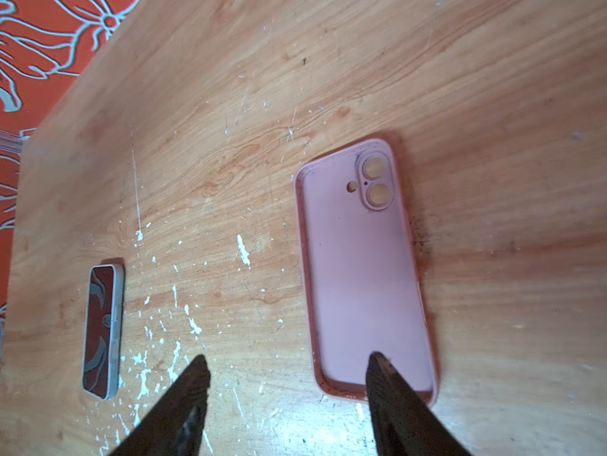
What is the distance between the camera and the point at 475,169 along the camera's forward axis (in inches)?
5.87

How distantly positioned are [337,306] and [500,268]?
9.3cm

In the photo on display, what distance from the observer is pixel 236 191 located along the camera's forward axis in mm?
237

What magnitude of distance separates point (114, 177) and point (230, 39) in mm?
253

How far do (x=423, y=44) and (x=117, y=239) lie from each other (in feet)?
1.305

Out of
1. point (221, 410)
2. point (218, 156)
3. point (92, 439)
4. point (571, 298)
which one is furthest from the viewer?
point (92, 439)

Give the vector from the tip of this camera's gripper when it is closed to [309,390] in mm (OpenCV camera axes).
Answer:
(10, 59, 87)

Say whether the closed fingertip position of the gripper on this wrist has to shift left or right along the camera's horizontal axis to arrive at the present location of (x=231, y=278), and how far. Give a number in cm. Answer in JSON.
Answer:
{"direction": "left", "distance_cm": 5.9}

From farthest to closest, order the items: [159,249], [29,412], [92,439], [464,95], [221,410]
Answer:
[29,412] → [92,439] → [159,249] → [221,410] → [464,95]

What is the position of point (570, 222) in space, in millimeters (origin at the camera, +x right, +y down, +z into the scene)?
(127, -3, 129)

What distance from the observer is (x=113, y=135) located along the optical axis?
0.377 metres

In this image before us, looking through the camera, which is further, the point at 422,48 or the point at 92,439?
the point at 92,439

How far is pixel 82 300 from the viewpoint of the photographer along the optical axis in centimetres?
36.9

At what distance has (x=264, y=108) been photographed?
231mm

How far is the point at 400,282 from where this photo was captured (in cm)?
16.0

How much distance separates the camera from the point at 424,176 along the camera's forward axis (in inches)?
6.36

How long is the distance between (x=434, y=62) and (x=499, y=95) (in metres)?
0.043

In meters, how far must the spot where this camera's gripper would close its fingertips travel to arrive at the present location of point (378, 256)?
0.095

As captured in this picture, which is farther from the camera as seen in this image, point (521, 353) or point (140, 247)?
point (140, 247)

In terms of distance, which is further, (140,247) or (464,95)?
(140,247)

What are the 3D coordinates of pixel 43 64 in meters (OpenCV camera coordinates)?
(-0.531, -0.312, 0.479)

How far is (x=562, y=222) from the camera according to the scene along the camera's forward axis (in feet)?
0.429

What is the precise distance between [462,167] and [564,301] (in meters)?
0.076

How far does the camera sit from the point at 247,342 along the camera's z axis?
212 mm

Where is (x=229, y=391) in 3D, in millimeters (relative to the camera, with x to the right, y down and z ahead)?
(-63, 128, 215)

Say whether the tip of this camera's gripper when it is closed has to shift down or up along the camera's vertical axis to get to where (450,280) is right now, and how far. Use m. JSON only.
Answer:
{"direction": "up", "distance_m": 0.021}

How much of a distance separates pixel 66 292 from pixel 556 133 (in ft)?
1.962
